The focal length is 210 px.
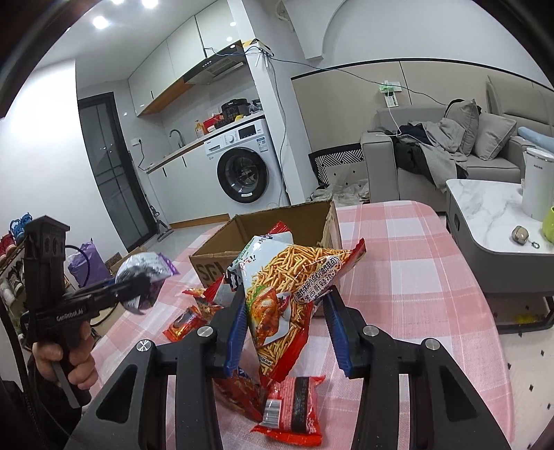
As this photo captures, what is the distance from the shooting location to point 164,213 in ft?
10.402

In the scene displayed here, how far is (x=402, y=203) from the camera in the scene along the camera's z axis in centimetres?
56.0

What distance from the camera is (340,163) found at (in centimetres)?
262.5

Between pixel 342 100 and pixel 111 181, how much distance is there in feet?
11.374

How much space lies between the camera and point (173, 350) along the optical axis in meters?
0.069

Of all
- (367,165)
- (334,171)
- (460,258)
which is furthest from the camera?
(334,171)

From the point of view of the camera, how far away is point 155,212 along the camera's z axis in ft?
10.103

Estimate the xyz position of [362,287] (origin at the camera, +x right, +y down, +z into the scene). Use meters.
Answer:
(0.128, 0.081, 0.335)

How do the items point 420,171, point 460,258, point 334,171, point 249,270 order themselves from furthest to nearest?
point 334,171 > point 420,171 > point 460,258 > point 249,270

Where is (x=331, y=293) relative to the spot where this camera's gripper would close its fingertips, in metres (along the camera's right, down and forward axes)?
(0.023, -0.008, -0.022)

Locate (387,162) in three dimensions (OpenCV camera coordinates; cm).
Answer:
(76.8, -58.5, 141.1)

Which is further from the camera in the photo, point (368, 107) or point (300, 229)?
point (368, 107)

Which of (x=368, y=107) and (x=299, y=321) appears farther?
(x=368, y=107)

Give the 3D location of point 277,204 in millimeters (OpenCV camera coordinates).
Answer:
(-97, -368, 2239)

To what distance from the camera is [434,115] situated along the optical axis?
1.738 meters

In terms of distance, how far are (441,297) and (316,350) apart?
20.7 centimetres

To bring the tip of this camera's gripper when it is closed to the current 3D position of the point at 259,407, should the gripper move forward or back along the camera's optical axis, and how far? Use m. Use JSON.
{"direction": "forward", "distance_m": 0.054}

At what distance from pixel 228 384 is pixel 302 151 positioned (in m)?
2.422

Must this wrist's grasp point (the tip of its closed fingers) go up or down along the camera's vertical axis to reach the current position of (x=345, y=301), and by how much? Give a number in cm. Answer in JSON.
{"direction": "down", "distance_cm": 6.2}

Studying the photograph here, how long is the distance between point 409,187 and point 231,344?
5.468 ft

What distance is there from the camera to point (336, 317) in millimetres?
89

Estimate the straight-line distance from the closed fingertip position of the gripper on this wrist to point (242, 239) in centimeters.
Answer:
35.9

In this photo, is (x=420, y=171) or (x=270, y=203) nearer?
(x=420, y=171)

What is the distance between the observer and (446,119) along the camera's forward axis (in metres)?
1.226

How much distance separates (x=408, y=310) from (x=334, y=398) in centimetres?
16.3

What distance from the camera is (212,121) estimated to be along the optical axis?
2.528 meters

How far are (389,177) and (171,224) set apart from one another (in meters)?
3.316
